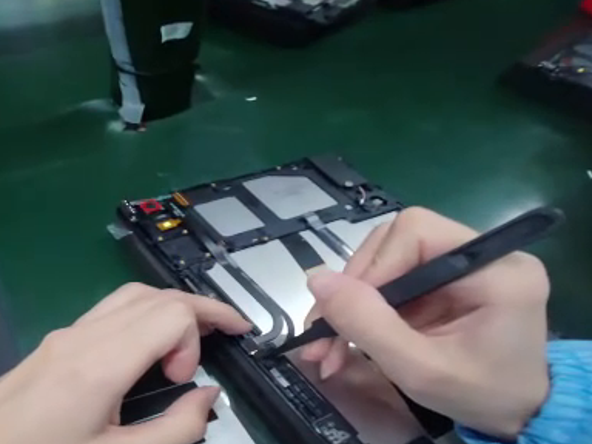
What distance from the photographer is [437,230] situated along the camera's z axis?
16.4cm

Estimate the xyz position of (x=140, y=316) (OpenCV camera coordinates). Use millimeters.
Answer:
(-49, 38, 144)

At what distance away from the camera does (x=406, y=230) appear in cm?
16.5

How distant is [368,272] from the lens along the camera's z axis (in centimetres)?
16.8

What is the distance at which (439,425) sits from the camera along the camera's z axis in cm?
19.6

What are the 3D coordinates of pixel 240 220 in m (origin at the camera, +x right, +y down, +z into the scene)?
(-0.030, -0.001, 0.267)

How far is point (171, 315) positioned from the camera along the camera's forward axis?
0.484 ft

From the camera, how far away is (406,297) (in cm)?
16.2

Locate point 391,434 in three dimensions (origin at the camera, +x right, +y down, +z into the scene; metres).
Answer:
(0.040, 0.111, 0.183)

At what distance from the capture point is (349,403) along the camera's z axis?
19.0cm

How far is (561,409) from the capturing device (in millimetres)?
164

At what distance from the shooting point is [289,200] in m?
0.291

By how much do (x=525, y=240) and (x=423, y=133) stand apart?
299 millimetres
